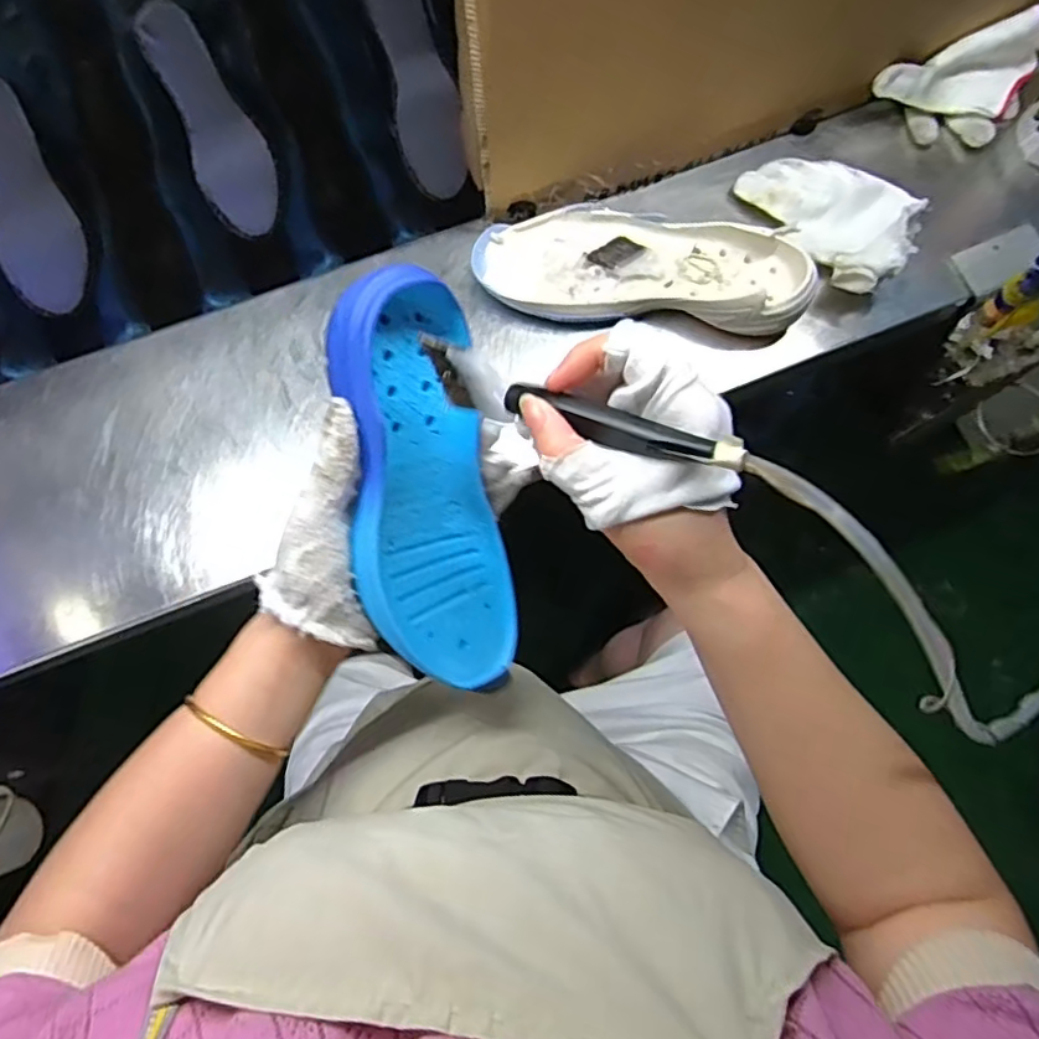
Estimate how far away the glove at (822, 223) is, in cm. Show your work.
Edge pixels: (739, 176), (908, 260)
Real size ≈ 16.8 cm
Apparent size = sqrt((908 - 739)^2 + (260 - 176)^2) = 189 px
Focal length ≈ 710 px
Depth = focal length * real size / apparent size = 710 * 16.8 / 189 = 63.1 cm
